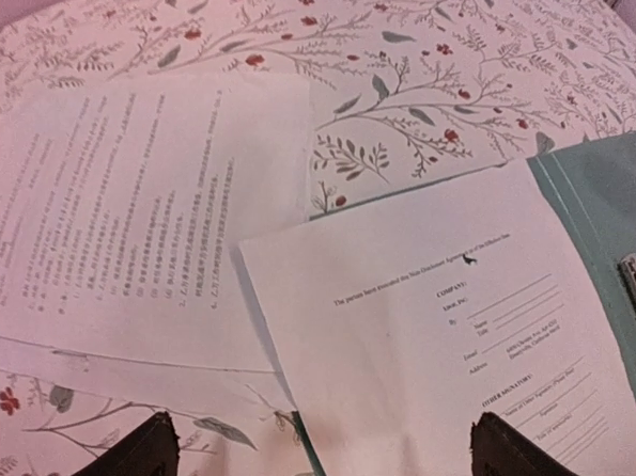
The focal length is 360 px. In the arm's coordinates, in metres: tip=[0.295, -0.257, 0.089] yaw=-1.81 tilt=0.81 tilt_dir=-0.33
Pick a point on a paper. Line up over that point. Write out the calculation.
Paper: pixel (434, 306)
Where the gripper would land: (308, 416)
Gap right in the image ≈ 0.069 m
Gap up in the image ≈ 0.058 m
Image right, in the arm's axes = (cos(yaw), sin(yaw)) = (cos(-1.81), sin(-1.81)) = (-0.237, -0.972)
Image up, in the arm's axes = (-sin(yaw), cos(yaw)) = (0.972, -0.237)
Move = gap right × image right + gap up × image up = 0.069 × (-0.237, -0.972) + 0.058 × (0.972, -0.237) = (0.040, -0.081) m
New position = tip + move = (0.295, -0.257) + (0.040, -0.081) = (0.335, -0.338) m
Length of the move = √(0.040² + (-0.081)²) = 0.090 m
Lined up before the move (within 0.02 m)? 0.090 ≥ 0.02, so no
